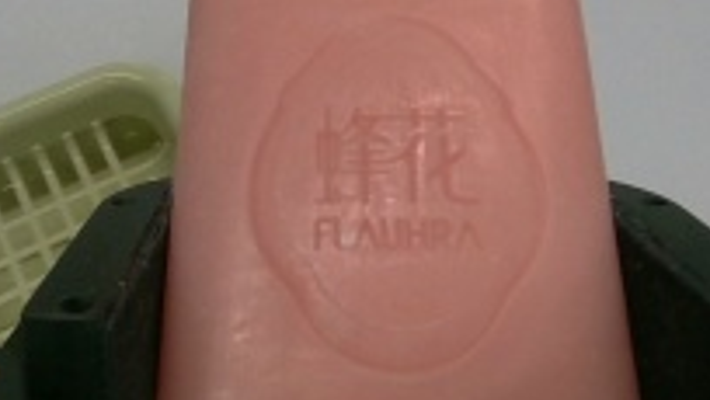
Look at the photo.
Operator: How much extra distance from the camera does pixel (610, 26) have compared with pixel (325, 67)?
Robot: 18.6 cm behind.
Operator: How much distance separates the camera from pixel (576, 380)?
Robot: The depth is 7.6 cm.
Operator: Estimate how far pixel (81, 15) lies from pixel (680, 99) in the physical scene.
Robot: Best guess: 20.3 cm.
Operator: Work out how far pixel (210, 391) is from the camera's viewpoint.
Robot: Close to 7.3 cm.
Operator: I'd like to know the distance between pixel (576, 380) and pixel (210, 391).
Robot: Approximately 3.6 cm.
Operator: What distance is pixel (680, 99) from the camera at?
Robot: Looks like 25.4 cm.
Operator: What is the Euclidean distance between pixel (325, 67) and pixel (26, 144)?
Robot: Around 14.8 cm.
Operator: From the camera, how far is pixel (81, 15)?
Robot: Somewhere near 25.5 cm.
